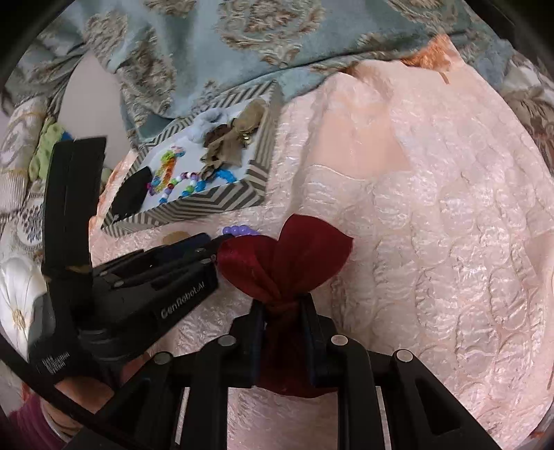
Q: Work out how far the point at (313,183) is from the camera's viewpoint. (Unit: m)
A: about 0.159 meters
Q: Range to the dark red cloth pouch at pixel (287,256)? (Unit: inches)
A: about 4.7 inches
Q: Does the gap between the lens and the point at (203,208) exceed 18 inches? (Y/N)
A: N
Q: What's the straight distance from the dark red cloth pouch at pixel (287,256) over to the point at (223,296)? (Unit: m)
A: about 0.072 meters
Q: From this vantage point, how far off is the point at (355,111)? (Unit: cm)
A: about 19.7 centimeters
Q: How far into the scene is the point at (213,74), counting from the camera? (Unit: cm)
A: about 32.1 centimeters
